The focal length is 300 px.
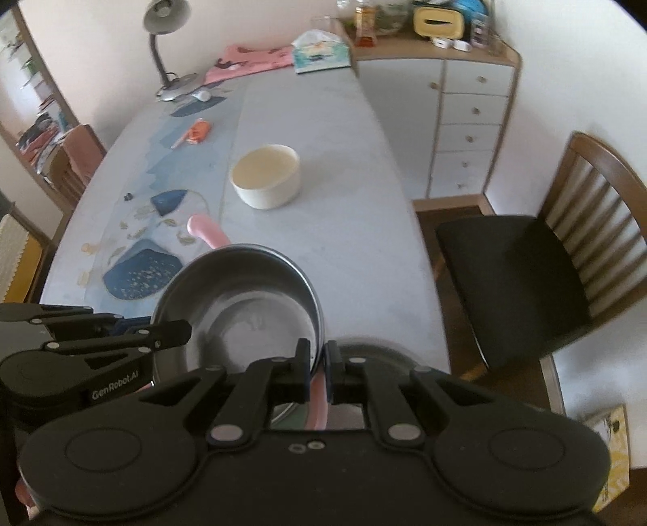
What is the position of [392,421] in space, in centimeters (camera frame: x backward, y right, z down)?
(-6.0, 1.7, 3.2)

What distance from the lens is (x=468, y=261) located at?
27.90 inches

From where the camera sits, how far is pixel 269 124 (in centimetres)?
60.6

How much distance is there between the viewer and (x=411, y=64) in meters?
0.730

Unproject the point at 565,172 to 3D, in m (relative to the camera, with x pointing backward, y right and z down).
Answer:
(-0.588, 0.693, -0.287)

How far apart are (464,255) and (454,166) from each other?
0.596m

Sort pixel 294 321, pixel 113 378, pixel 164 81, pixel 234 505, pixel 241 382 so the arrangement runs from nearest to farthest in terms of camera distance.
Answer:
1. pixel 234 505
2. pixel 241 382
3. pixel 113 378
4. pixel 294 321
5. pixel 164 81

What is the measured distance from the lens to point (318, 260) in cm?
40.7

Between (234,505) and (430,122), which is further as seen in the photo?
(430,122)

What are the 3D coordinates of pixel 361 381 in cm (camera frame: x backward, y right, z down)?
(-9.3, 1.4, 3.4)

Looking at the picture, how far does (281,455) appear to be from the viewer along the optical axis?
0.050 m

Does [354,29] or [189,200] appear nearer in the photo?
[189,200]

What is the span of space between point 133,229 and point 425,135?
99.5 cm

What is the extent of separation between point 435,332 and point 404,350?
8.0 centimetres

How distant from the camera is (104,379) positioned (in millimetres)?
99

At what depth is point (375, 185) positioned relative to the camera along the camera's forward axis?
46.3cm

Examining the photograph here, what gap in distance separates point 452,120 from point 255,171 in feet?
2.735

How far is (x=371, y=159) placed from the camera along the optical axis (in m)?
0.496

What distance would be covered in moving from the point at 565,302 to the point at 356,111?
72.7 cm

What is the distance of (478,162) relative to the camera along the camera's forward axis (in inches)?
42.83

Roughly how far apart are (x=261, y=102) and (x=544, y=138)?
0.909 m

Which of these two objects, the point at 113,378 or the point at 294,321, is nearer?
the point at 113,378

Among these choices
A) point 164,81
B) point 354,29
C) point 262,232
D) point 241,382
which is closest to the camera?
point 241,382
